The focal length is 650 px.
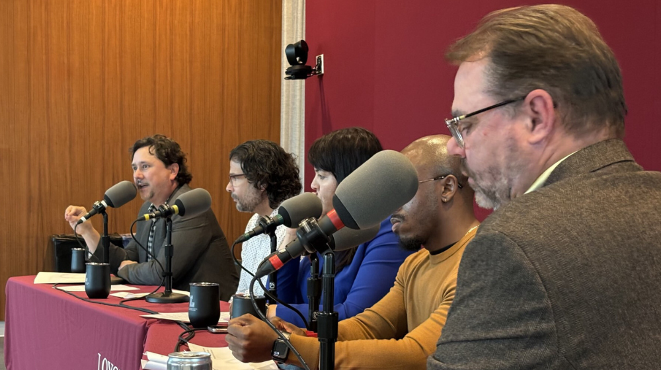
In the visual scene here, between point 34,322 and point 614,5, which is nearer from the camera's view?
point 614,5

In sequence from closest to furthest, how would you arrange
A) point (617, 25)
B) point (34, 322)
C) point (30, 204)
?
point (617, 25) < point (34, 322) < point (30, 204)

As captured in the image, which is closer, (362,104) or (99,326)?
(99,326)

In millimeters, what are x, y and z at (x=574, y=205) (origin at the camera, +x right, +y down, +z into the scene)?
(299, 25, 791)

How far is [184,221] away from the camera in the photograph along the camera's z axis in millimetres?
3055

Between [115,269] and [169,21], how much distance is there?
2.91 meters

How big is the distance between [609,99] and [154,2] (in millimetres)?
5184

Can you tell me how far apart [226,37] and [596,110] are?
5160 mm

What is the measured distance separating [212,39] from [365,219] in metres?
4.94

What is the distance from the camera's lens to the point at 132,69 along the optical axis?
5.46m

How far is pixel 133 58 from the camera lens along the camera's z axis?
5.46 m

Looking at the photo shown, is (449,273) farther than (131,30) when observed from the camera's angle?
No

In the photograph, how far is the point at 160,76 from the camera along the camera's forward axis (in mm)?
5555

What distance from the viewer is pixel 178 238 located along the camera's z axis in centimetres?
301

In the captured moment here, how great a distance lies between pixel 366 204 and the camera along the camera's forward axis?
3.59ft

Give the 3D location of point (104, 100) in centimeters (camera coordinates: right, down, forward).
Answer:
(-187, -70, 536)

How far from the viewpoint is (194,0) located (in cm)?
567

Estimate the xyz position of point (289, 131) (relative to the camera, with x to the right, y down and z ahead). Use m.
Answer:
(-0.36, -0.47, 5.74)

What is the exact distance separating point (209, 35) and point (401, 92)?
8.88ft

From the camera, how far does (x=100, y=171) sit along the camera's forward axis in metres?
5.35

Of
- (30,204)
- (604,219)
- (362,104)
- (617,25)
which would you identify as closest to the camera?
(604,219)

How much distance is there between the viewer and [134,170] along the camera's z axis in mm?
3682

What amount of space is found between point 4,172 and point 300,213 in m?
4.36
